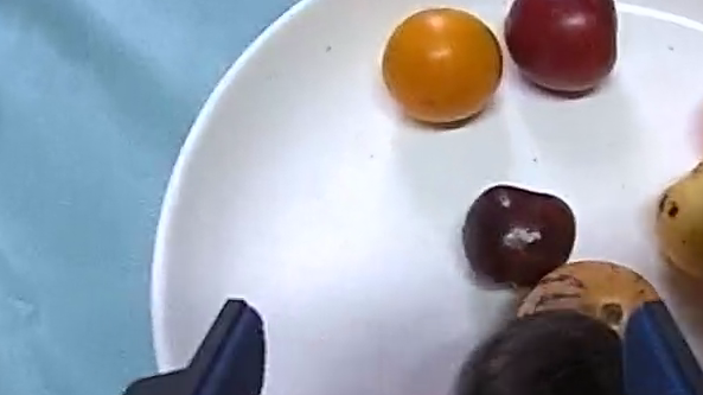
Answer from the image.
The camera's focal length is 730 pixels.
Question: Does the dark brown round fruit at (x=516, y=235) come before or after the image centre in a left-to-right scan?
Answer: after

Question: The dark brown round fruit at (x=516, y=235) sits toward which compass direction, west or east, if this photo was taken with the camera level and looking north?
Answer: east

